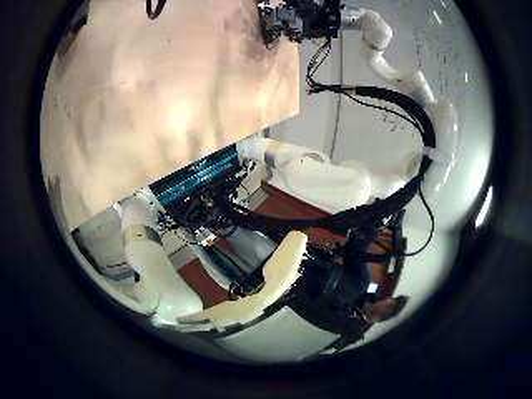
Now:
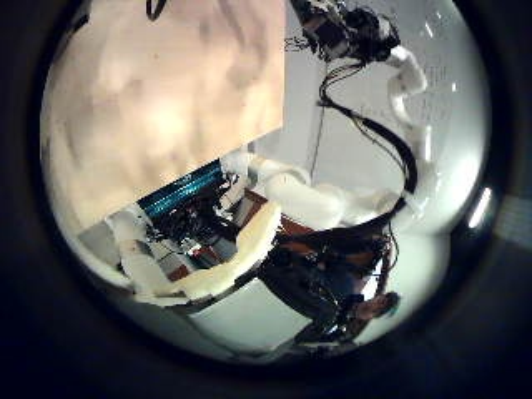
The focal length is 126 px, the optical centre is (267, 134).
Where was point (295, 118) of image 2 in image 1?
[311, 107]
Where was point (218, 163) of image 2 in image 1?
[234, 150]
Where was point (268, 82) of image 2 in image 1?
[280, 69]
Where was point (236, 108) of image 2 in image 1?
[249, 95]
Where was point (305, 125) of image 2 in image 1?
[321, 114]
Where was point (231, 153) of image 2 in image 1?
[248, 139]
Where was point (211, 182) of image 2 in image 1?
[228, 168]
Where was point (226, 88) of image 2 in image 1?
[238, 76]
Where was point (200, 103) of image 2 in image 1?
[212, 90]
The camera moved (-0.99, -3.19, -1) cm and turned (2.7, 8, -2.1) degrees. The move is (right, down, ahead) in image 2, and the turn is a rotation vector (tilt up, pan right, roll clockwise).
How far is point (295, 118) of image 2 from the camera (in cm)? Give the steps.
Match in image 1: (311, 107)
Lens distortion: small
With the camera's turn undone = (311, 107) rotated by (-2.7, -8, 2.1) degrees = (293, 115)
Shift in y = 115 - 118 = -3 px, too small to triangulate
Estimated depth: about 124.4 cm
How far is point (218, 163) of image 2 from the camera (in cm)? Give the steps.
Match in image 1: (234, 150)
Lens distortion: small
With the camera's turn undone = (234, 150) rotated by (-2.7, -8, 2.1) degrees = (213, 155)
Shift in y = 155 - 163 = -8 px, too small to triangulate
Estimated depth: about 45.9 cm
